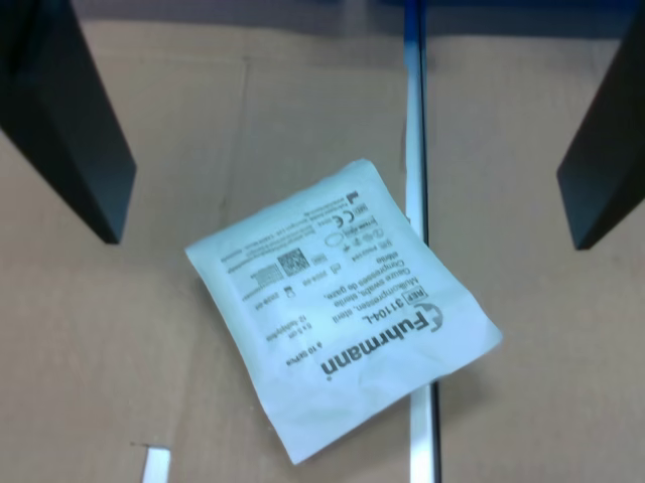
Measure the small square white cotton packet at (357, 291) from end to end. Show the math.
True size ~ 7.0 cm
Endpoints: (242, 355), (430, 251)
Apparent size = sqrt((430 - 242)**2 + (355 - 251)**2) = 215 px
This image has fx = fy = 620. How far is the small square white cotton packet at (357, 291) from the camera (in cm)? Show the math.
Distance = focal length * true size / apparent size = 620 * 7.0 / 215 = 20.2 cm
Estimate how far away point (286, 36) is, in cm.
29.1
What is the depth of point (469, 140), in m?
0.262
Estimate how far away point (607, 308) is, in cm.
22.5
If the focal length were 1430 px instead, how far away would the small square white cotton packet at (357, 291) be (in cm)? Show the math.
Distance = focal length * true size / apparent size = 1430 * 7.0 / 215 = 46.6 cm
